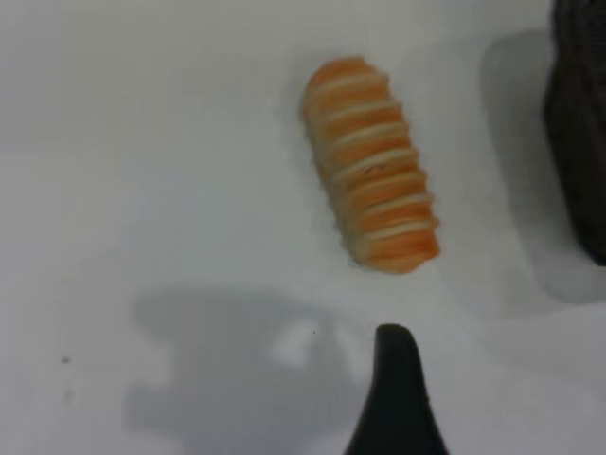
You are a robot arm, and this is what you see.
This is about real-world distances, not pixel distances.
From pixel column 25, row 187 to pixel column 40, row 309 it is 7.9cm.
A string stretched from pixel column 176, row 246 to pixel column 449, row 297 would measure 18.7cm.
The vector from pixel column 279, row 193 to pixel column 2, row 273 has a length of 18.1cm.
